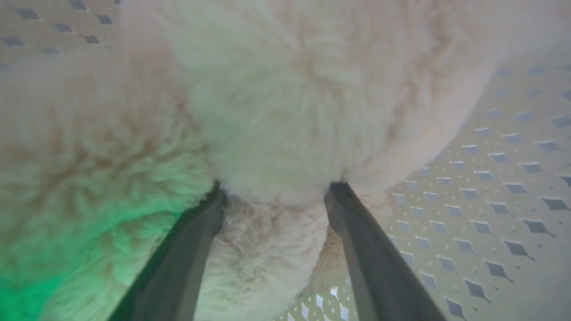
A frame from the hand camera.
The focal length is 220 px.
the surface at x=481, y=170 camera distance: 11.2 cm
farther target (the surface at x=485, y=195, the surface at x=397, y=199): the surface at x=397, y=199
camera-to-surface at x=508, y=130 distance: 10.9 cm
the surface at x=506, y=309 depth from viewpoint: 7.7 cm
